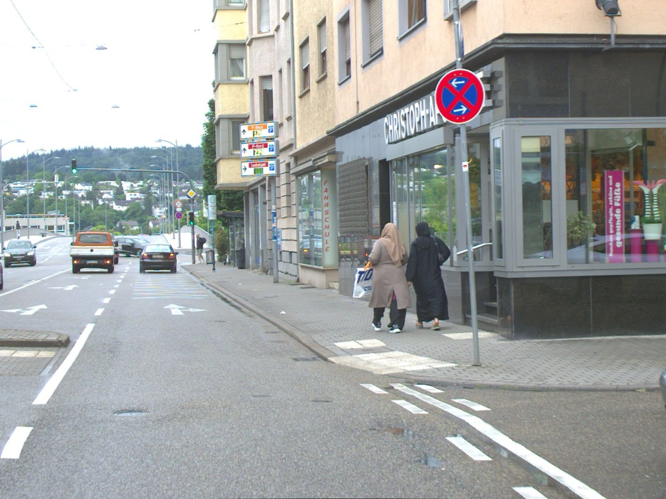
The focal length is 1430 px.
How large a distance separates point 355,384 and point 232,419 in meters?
3.30

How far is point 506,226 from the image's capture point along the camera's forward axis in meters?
18.4

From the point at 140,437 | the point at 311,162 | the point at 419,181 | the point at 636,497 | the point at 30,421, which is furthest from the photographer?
the point at 311,162

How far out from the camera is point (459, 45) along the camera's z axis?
21.4m

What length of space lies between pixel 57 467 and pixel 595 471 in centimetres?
343

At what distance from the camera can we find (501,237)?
2066 cm

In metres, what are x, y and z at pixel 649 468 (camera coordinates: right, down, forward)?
(1.98, 1.36, 8.94)

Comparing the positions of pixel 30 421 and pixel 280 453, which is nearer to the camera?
pixel 280 453

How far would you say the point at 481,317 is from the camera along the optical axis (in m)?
20.7

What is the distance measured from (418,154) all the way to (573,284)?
20.8 ft

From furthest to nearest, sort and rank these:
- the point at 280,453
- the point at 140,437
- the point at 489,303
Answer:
the point at 489,303
the point at 140,437
the point at 280,453

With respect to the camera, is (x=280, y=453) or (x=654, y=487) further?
(x=280, y=453)

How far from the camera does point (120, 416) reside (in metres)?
11.5

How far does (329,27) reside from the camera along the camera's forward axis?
122 feet

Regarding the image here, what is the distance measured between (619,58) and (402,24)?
8382mm

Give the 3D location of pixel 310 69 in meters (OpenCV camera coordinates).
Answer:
(-0.66, -5.26, 41.88)

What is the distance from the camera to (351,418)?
11424 millimetres

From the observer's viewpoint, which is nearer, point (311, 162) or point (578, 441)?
point (578, 441)

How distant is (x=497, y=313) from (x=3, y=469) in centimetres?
1236

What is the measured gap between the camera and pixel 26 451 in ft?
32.1

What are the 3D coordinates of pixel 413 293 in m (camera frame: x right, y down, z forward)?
(1.12, 0.62, 20.04)

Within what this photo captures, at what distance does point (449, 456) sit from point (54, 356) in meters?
9.28

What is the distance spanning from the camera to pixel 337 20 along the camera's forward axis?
3552 centimetres
